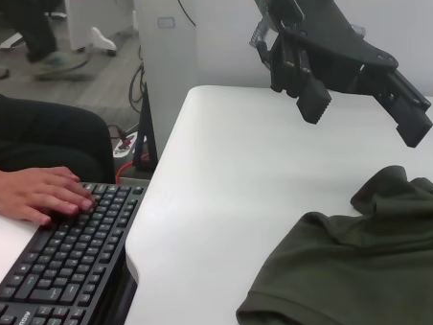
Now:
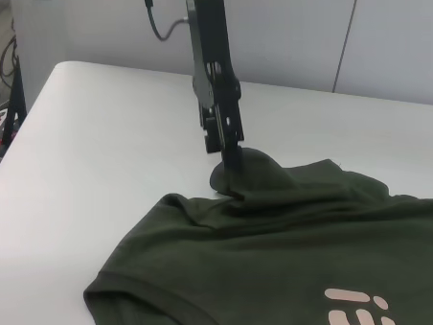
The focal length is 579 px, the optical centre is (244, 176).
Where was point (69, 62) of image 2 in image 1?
[202, 86]
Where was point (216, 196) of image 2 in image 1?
[355, 213]
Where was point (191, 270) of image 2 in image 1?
[338, 290]
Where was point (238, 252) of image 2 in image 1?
[384, 271]
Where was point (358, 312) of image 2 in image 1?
out of view
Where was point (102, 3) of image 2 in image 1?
[230, 27]
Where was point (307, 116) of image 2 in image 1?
out of view
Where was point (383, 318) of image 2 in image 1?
out of view
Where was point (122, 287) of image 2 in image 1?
[272, 307]
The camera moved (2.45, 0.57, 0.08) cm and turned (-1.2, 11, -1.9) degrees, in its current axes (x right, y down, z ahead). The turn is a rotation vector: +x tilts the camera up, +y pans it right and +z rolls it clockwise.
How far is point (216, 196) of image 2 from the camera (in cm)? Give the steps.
Match in image 1: (355, 213)
Lens distortion: small
Without the rotation = (355, 213) rotated by (1.2, -11, 1.9) degrees = (241, 202)
Parallax in x = 241 − 216 = 25 px
Pixels from centre = 241 − 244 = -3 px
Depth = (focal length × move right − pixels from centre × move ahead) ÷ parallax = (579 × 2.45 − (-3) × 0.08) ÷ 25 = (1418.55 − (-0.24)) ÷ 25 = 1418.79 ÷ 25 = 56.8 cm
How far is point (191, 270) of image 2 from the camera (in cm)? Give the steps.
Match in image 1: (338, 290)
Lens distortion: small
Without the rotation = (338, 290) rotated by (1.2, -11, 1.9) degrees = (222, 277)
Parallax in x = 222 − 191 = 31 px
Pixels from centre = 222 − 244 = -22 px
Depth = (focal length × move right − pixels from centre × move ahead) ÷ parallax = (579 × 2.45 − (-22) × 0.08) ÷ 31 = (1418.55 − (-1.76)) ÷ 31 = 1420.31 ÷ 31 = 45.8 cm
